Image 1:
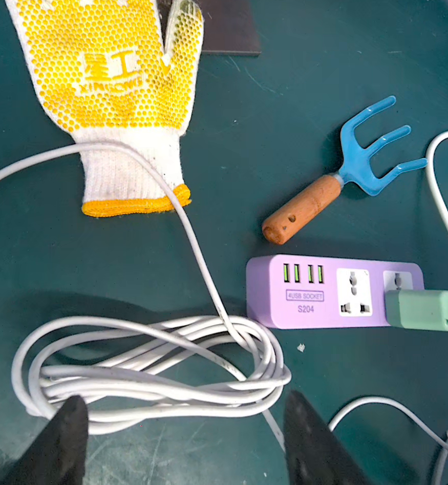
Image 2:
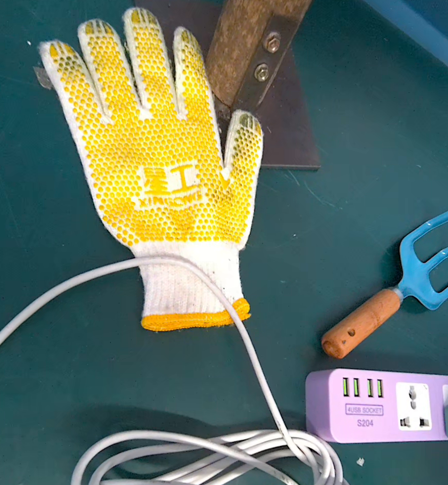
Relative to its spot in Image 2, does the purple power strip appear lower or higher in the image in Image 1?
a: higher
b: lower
a

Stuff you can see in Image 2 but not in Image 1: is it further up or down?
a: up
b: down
a

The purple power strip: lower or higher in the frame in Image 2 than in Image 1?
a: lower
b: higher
a

